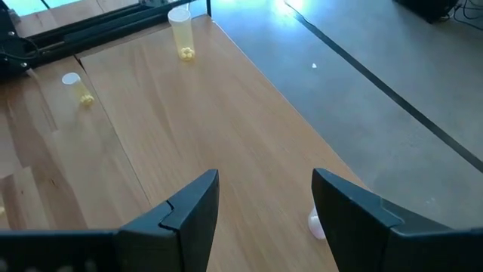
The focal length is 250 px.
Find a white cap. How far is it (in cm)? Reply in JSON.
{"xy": [178, 14], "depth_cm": 28.7}
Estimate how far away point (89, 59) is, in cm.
32.5
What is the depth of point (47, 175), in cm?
38.8
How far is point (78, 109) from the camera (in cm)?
45.4
